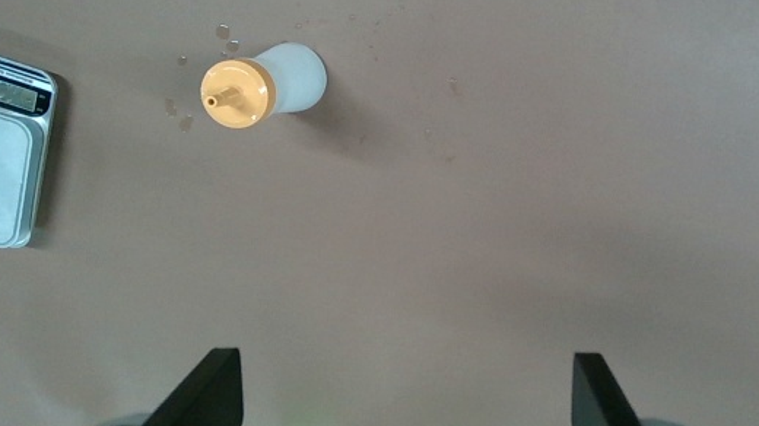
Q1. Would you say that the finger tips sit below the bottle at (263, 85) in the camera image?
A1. Yes.

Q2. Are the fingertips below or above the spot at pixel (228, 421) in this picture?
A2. In the picture, the fingertips are above the spot at pixel (228, 421).

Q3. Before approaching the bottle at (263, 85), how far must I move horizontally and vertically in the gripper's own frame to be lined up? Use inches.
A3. Go 5.1 in to the left and 3.3 in up.

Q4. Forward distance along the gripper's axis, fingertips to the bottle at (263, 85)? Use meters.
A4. The bottle at (263, 85): 0.282 m.

